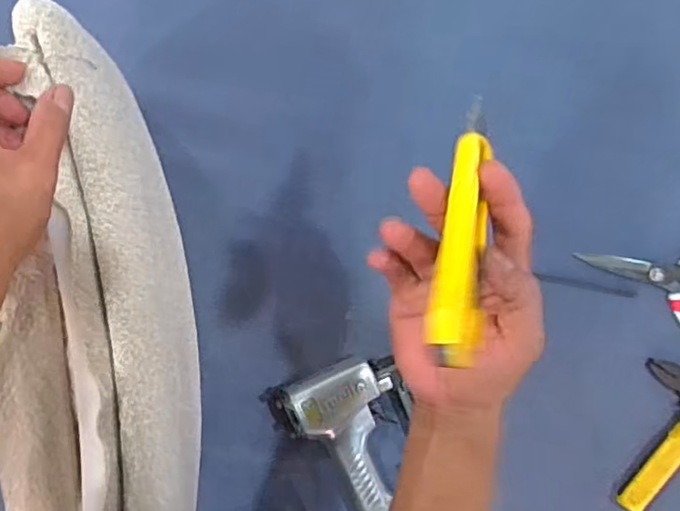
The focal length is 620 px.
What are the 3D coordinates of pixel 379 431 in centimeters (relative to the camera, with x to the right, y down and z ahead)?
(3.5, 16.5, 57.3)

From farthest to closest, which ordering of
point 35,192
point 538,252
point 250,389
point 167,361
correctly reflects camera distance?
point 538,252, point 250,389, point 167,361, point 35,192

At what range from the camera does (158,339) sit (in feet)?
1.326

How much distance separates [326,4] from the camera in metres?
0.596

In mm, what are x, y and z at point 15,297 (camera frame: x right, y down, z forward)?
(-209, 26, 372)

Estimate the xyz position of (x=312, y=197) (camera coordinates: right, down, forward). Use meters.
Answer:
(-0.028, -0.053, 0.587)

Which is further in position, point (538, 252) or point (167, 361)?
point (538, 252)

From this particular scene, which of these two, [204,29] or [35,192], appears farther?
[204,29]

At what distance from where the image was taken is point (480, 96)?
62.2 cm

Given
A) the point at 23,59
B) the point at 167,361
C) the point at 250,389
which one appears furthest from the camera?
the point at 250,389

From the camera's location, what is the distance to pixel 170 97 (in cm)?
58.1

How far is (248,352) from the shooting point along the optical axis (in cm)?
58.1

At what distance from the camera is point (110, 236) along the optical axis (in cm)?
36.9

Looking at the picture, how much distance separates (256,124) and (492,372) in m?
0.341

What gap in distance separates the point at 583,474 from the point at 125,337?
1.565ft

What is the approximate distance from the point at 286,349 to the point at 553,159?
313 millimetres

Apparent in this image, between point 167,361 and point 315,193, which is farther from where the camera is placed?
point 315,193

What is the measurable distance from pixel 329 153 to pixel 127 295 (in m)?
0.277

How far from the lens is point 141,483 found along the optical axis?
1.203ft

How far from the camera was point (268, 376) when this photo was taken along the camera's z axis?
58.2 cm

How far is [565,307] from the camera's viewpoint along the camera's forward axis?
0.628 metres

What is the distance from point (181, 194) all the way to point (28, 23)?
218 millimetres

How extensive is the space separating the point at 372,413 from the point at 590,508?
0.784ft
